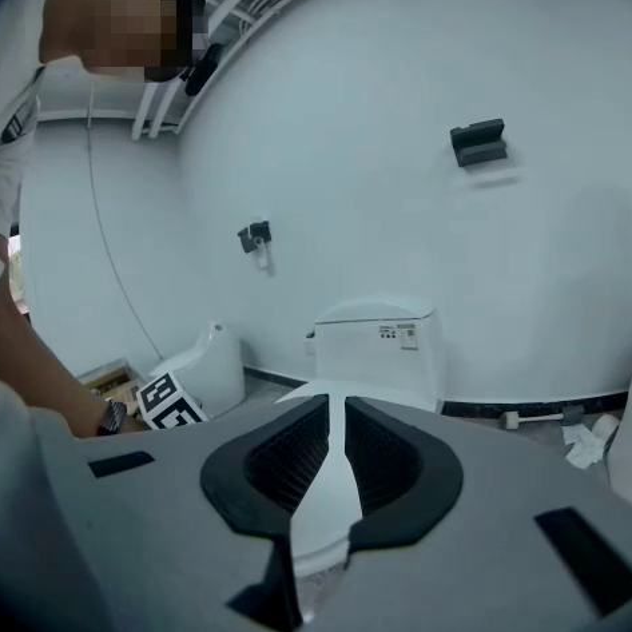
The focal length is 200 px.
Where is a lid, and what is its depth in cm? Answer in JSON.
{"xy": [384, 307], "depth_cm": 53.0}
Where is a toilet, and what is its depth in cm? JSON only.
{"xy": [378, 349], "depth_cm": 55.2}
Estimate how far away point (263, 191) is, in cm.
101.7
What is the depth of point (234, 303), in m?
1.462
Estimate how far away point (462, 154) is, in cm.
47.7
